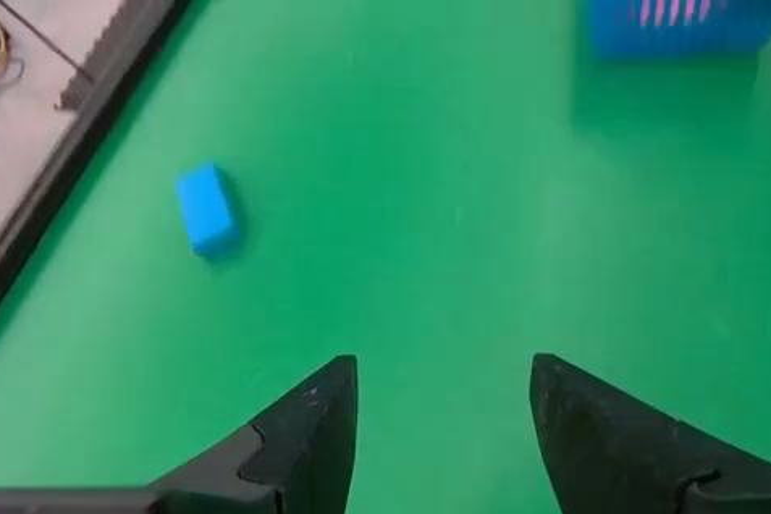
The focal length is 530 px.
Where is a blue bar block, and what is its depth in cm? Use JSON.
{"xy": [206, 207], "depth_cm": 33.5}
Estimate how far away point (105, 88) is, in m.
0.415
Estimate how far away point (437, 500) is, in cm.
24.3
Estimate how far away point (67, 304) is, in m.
0.353
